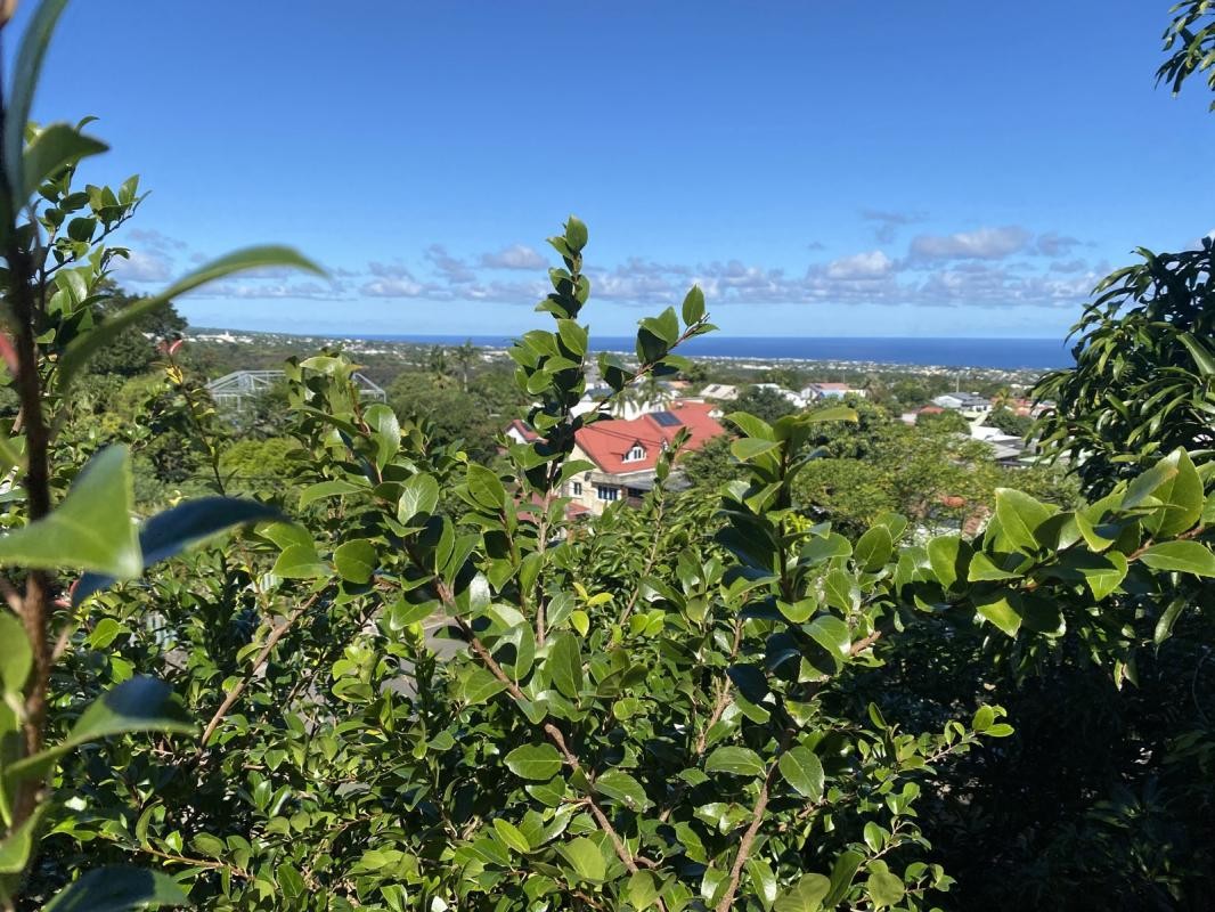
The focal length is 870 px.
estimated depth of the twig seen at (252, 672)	115 cm
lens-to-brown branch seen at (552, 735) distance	105 cm
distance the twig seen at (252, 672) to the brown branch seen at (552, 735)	42 cm
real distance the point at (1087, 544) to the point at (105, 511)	104 cm
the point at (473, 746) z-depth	113 cm
